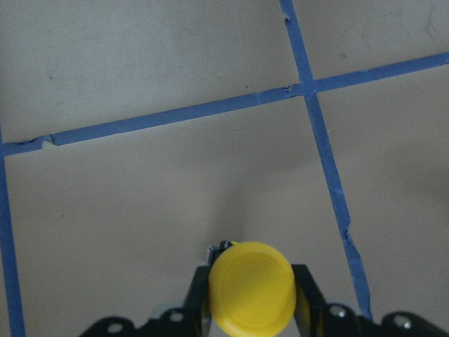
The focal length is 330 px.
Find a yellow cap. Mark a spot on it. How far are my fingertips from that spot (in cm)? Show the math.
Where the fingertips would meet: pixel (249, 286), depth ≈ 16.0 cm
Yellow cap: pixel (251, 277), depth ≈ 14.4 cm
Forward = object depth - fingertip depth = 14.4 - 16.0 = -1.6 cm
Right of the fingertips ≈ 0.0 cm
Down from the fingertips ≈ -1.0 cm
Distance = √(forward² + right² + down²) = √((-1.6)² + 0.0² + (-1.0)²) = 1.9 cm
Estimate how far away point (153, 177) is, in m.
0.243
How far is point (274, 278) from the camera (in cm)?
14.4
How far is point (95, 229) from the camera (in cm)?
23.8
